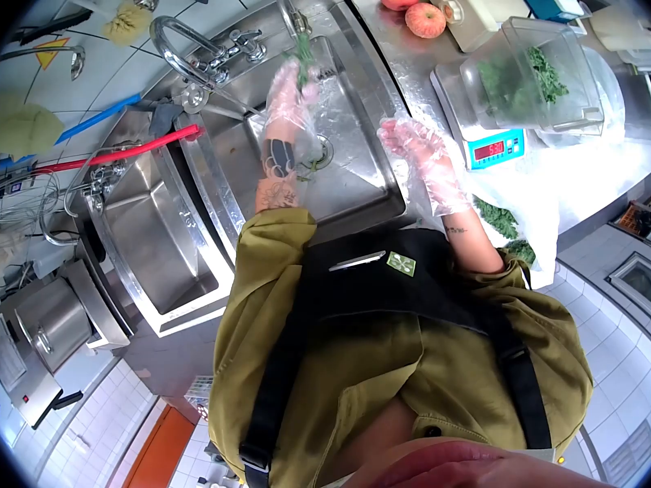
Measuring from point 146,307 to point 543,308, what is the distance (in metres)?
1.037

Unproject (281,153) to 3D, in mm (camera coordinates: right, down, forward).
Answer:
(-68, -137, 362)

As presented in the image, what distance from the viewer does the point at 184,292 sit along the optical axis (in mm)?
851

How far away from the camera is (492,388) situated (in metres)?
0.144

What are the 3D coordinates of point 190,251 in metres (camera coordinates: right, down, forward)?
(-0.554, 0.031, 0.930)

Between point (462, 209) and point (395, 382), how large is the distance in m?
0.222

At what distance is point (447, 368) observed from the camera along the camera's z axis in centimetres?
17.3

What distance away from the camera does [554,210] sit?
0.398m

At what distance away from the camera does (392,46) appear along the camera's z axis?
1.240ft

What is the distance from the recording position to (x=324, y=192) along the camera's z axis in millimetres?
822

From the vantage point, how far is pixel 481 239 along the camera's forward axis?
0.975 feet

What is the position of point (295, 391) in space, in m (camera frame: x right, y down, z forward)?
(-0.028, 0.128, 0.190)

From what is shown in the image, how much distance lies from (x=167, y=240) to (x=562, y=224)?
1.405 metres

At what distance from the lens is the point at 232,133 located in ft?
2.129

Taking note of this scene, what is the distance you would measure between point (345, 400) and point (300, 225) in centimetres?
28.9

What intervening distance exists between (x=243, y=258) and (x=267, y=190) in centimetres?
10.4

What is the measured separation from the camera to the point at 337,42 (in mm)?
418
